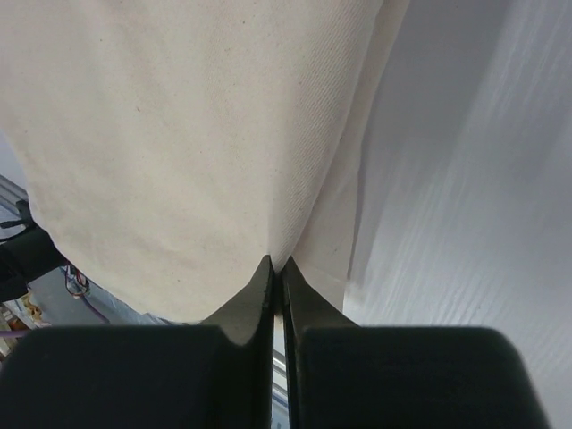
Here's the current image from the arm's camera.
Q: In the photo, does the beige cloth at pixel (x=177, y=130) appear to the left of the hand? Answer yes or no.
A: Yes.
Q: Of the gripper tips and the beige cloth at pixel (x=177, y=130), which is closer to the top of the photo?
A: The beige cloth at pixel (x=177, y=130).
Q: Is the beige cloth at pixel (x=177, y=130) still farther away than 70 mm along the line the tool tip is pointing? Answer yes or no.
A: Yes.
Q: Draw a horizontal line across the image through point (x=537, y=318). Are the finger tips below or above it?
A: Above.
